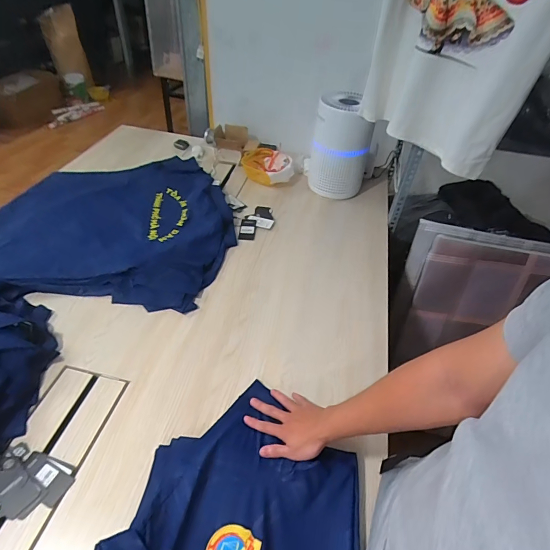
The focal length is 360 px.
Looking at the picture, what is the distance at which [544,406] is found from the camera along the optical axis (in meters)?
0.24

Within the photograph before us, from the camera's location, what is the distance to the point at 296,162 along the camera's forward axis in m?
1.34

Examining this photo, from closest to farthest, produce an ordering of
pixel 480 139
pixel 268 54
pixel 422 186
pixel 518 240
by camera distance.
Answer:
pixel 480 139 → pixel 268 54 → pixel 518 240 → pixel 422 186

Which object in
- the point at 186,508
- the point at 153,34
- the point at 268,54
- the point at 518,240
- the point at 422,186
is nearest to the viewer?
the point at 186,508

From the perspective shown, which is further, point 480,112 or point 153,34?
point 153,34

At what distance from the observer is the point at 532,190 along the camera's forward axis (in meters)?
1.32

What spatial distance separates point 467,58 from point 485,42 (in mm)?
41

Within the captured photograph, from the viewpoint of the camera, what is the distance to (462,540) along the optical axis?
27.6 cm

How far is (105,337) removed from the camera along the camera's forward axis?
805mm

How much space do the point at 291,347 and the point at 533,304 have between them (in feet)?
1.91

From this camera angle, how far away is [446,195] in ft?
4.30

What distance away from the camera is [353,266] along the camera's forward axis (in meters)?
1.08

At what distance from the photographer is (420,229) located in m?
1.16

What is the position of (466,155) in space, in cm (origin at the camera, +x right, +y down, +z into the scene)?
(45.6, -28.5, 84.9)

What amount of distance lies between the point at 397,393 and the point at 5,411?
676 millimetres

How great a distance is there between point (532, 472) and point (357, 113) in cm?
100.2

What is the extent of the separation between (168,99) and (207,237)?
1.80m

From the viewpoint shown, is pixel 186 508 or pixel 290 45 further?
pixel 290 45

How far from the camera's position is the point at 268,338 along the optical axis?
0.86m

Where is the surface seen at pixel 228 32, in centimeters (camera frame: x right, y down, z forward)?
(-13.0, -68.1, 100.3)

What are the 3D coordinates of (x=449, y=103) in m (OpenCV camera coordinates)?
(0.440, -0.431, 0.898)

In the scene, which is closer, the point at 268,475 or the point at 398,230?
the point at 268,475

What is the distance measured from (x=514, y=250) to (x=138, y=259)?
1.07 metres
